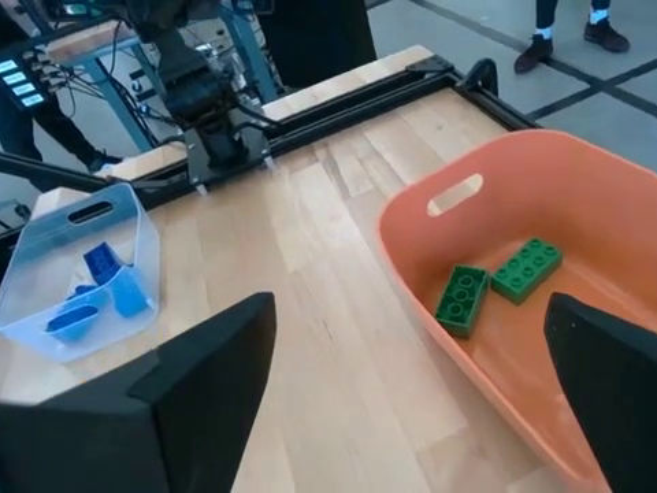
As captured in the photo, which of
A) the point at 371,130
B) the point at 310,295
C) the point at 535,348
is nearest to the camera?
the point at 535,348

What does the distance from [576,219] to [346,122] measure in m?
0.399

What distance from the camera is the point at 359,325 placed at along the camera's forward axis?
421 millimetres

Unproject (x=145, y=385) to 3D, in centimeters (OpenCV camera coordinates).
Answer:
(-2.6, 2.0, 6.6)

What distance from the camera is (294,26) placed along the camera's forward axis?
233.7 centimetres

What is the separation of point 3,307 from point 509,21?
311.8 cm

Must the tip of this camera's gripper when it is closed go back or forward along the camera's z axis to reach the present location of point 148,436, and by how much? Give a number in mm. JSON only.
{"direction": "back", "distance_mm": 46}

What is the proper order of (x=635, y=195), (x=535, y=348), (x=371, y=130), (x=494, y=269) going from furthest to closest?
(x=371, y=130)
(x=494, y=269)
(x=535, y=348)
(x=635, y=195)

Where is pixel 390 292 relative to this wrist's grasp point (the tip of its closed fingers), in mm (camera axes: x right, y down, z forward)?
(42, 28, 329)

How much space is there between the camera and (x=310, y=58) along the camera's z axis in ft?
7.930

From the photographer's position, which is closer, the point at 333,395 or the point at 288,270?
the point at 333,395

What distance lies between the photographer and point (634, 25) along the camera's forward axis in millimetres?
2289

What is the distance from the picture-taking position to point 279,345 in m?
0.432

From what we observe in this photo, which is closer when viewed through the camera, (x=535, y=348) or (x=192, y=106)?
(x=535, y=348)

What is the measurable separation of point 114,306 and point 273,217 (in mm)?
208

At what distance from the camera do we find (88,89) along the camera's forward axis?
1.906 meters

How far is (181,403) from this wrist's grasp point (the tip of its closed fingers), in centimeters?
5.8

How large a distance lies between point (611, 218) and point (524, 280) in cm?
8.6

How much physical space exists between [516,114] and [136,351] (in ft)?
1.742

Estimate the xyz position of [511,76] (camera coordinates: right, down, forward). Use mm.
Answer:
(980, -913, 2253)

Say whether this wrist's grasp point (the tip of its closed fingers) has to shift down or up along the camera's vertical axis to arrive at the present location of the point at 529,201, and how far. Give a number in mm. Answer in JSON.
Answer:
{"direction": "up", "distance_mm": 60}

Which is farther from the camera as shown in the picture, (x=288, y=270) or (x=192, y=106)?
(x=192, y=106)

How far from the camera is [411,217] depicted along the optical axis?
367mm

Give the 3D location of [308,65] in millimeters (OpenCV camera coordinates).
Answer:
(-103, -1005, 2445)

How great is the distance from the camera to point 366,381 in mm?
378

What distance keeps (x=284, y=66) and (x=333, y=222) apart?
219.9cm

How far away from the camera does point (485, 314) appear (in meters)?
0.386
